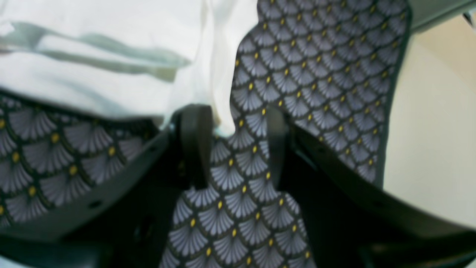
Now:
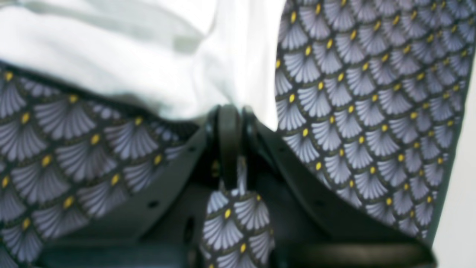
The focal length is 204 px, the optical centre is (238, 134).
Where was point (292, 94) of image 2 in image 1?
[241, 120]
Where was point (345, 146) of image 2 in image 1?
hidden
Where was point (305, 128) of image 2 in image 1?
[254, 146]
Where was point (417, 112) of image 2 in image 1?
[344, 127]
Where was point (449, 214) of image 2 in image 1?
hidden
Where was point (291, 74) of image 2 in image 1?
[239, 105]
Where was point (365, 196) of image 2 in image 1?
hidden
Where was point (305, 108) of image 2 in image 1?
[252, 130]
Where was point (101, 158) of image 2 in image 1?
[85, 182]
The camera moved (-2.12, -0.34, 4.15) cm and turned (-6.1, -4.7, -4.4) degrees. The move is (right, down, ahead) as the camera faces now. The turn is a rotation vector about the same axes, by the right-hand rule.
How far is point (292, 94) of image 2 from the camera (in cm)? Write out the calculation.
Match in image 1: (241, 120)
Lens distortion: small
Without the rotation = (241, 120) rotated by (6.1, 4.7, 4.4) degrees = (260, 99)
Shift in x = 260 − 292 = -32 px
Pixels from centre = 260 − 238 = 22 px
Depth = (focal length × move right − pixels from centre × move ahead) / shift = (204 × (-2.12) − 22 × 4.15) / (-32) = (-432.48 − 91.3) / (-32) = -523.78 / (-32) = 16.4 cm
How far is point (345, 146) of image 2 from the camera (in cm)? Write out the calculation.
Match in image 1: hidden, so can't triangulate
Depth ≈ 17.4 cm
